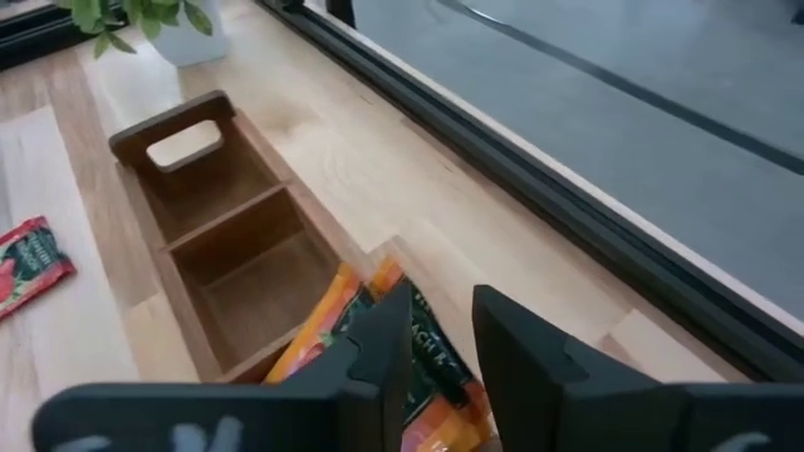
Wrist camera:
1. Turning the image 90 degrees counterclockwise, in which half would the red strawberry sachet @ (x=34, y=264) land, bottom or top?
bottom
2. If x were measured leftward from the right edge, which of the red strawberry sachet @ (x=34, y=264) and the image centre would have the higher x, the object or the centre?
the object
